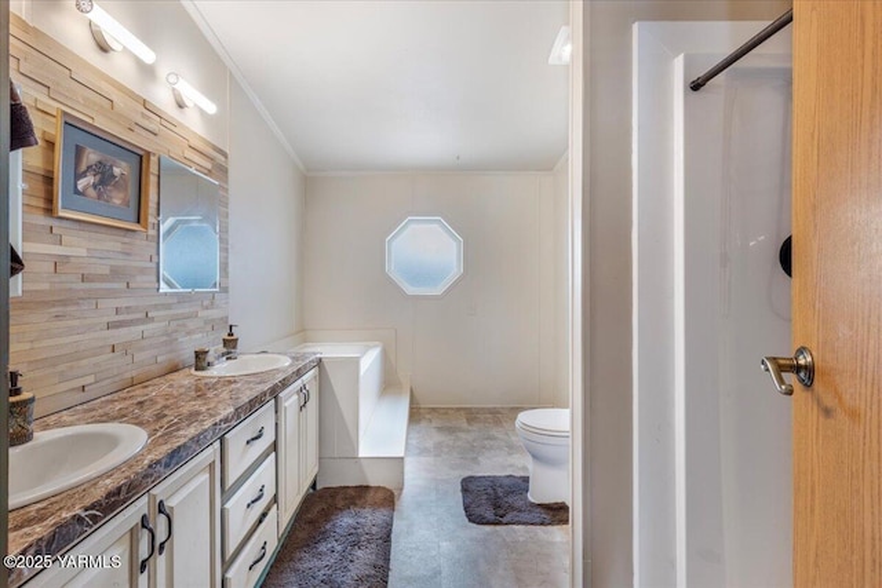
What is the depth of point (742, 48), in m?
0.98
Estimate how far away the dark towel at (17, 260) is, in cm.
88.0
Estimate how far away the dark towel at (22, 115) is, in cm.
89.3
